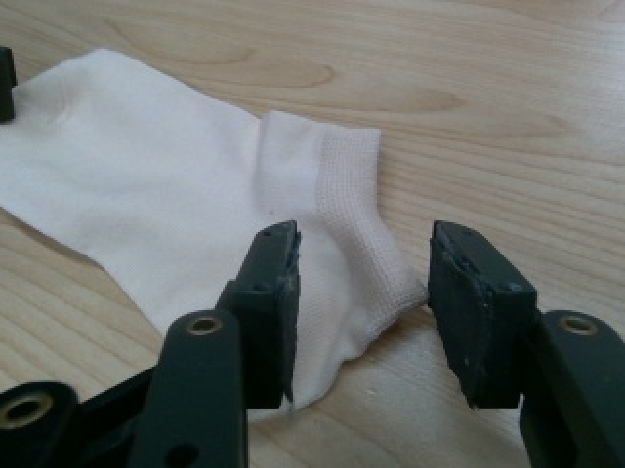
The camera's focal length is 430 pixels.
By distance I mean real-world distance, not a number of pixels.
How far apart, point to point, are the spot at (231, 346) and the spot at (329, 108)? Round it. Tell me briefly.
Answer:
It comes to 12 centimetres.
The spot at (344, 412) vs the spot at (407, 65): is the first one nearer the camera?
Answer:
yes
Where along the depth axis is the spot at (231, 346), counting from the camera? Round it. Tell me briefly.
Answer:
It's roughly 6 centimetres from the lens.
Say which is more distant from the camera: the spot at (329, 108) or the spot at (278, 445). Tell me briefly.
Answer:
The spot at (329, 108) is the farther one.
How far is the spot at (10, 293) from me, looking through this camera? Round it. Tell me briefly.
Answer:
Estimated at 16 centimetres.
